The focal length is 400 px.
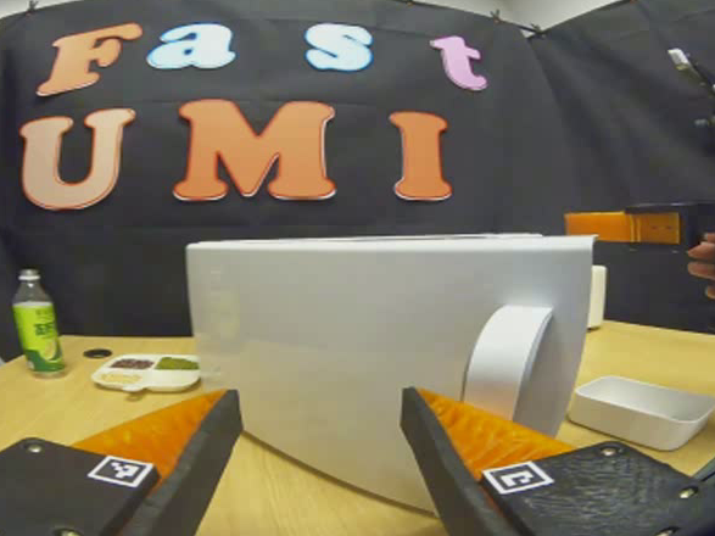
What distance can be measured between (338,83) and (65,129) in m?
0.724

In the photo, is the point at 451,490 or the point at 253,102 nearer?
the point at 451,490

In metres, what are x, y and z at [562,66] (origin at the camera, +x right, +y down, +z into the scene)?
(0.756, -0.785, 1.072)

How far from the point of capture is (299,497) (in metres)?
0.253

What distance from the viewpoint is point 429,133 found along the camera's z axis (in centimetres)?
94.7

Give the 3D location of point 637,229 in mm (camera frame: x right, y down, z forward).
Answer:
(200, -26, 223)

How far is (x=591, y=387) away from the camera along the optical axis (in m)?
0.356

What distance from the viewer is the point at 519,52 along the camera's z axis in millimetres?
1044

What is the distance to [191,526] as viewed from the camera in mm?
77

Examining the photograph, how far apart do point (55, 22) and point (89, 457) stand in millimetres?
1328

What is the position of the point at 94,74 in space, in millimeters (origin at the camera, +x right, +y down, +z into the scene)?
(-676, -565, 722)

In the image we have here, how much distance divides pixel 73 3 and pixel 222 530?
141.6 centimetres

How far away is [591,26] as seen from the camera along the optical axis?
996mm

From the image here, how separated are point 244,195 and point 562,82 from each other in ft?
3.786

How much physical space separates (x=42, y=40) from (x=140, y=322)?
39.04 inches

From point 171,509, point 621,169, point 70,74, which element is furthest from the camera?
point 621,169

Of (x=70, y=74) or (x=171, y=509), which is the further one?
(x=70, y=74)

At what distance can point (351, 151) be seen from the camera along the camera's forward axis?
2.926 feet

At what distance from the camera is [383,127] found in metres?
0.912

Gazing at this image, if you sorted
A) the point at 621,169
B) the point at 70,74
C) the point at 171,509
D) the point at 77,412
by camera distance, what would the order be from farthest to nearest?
the point at 621,169, the point at 70,74, the point at 77,412, the point at 171,509

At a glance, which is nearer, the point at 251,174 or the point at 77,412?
the point at 77,412

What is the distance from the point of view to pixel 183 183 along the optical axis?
2.650 feet

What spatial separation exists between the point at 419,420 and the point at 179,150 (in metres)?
0.880
